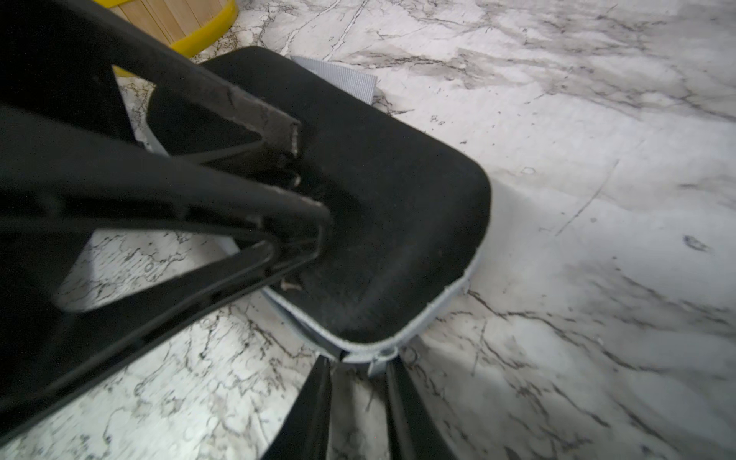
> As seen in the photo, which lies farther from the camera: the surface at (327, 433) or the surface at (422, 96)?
The surface at (422, 96)
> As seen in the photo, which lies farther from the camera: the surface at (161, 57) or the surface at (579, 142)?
The surface at (579, 142)
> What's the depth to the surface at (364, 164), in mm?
Approx. 108 mm
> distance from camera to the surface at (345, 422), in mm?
Approx. 94 mm
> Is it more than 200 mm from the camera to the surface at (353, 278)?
No
